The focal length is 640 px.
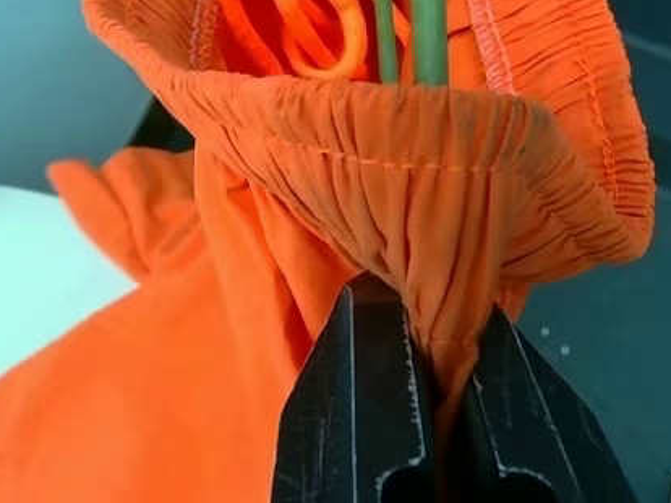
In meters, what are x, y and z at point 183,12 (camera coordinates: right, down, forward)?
(-0.029, -0.046, 0.125)

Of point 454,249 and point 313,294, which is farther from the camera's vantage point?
point 313,294

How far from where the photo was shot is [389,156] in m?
0.063

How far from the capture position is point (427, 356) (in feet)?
0.226

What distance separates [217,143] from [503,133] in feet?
0.112

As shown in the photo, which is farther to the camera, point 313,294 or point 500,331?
point 313,294

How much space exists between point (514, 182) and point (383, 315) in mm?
20

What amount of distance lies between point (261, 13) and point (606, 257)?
0.084 metres

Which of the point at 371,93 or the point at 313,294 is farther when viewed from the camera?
the point at 313,294

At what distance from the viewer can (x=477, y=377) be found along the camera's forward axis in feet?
0.212

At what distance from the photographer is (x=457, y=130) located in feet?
0.195

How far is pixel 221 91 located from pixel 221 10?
6.7 cm

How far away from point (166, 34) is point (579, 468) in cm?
10.3

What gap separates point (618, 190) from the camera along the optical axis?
0.103 meters

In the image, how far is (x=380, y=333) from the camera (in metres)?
0.068

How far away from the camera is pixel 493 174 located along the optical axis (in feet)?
0.203

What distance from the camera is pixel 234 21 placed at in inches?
5.01

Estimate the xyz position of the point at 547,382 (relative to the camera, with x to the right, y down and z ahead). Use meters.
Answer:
(0.022, 0.014, 0.066)

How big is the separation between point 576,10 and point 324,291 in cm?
7.6

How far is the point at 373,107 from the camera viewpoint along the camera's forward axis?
6.0cm

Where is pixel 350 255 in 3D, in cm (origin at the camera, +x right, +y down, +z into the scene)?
(0.2, 0.0, 7.6)
